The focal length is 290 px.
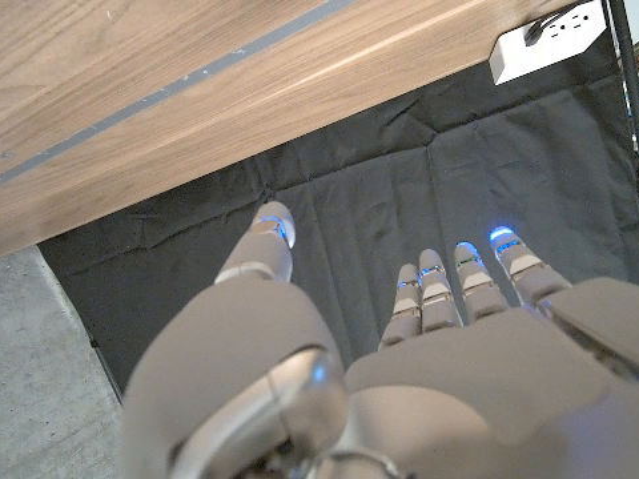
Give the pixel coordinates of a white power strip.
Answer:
(549,37)

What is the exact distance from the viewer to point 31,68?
317mm

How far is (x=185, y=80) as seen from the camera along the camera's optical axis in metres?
0.36

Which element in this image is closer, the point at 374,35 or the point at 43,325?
the point at 374,35

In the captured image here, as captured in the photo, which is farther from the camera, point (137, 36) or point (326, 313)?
point (326, 313)

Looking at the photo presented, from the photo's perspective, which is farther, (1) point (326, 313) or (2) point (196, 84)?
(1) point (326, 313)

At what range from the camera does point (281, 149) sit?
720 mm

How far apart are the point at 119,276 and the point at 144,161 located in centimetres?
50.3

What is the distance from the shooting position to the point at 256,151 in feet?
1.99

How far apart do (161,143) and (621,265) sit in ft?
2.96

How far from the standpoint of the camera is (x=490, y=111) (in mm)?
585

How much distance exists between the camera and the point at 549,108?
55.8cm

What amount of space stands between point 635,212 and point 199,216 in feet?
3.28

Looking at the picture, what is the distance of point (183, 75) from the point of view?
354 millimetres

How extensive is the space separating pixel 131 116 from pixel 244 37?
0.20 m

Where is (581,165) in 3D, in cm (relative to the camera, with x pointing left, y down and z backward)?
(-54.8, -14.3, -55.2)

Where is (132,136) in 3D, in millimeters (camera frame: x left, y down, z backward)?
(259, -133, -467)

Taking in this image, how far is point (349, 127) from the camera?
0.67m
